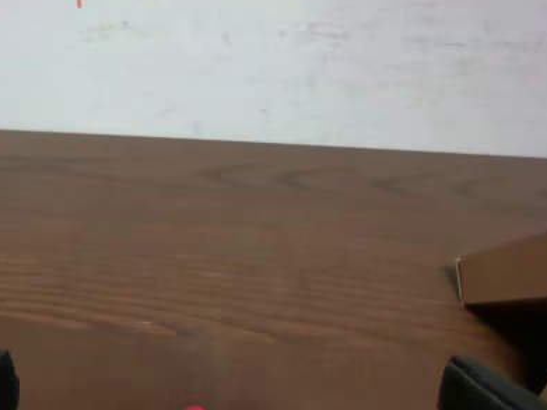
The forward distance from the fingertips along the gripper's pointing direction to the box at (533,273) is 17 centimetres.
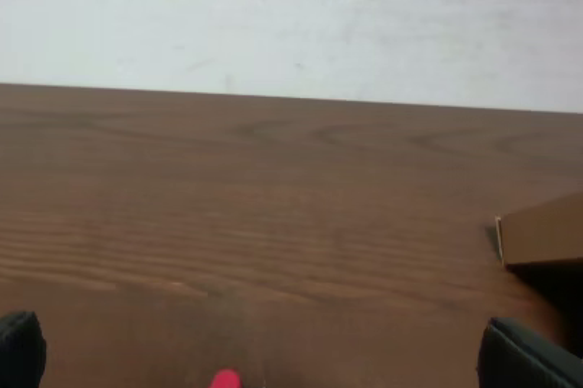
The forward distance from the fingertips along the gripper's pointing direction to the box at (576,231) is 17 centimetres.
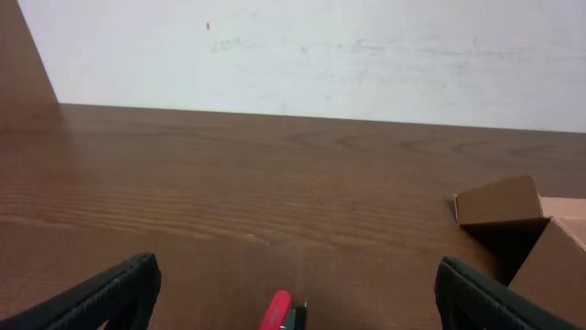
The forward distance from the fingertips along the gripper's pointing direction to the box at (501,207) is 17 centimetres.
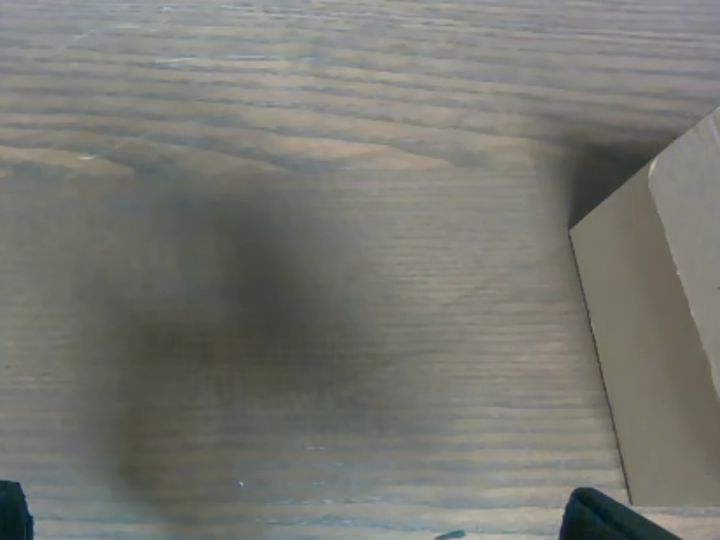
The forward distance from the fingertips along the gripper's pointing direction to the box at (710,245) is 12 centimetres.
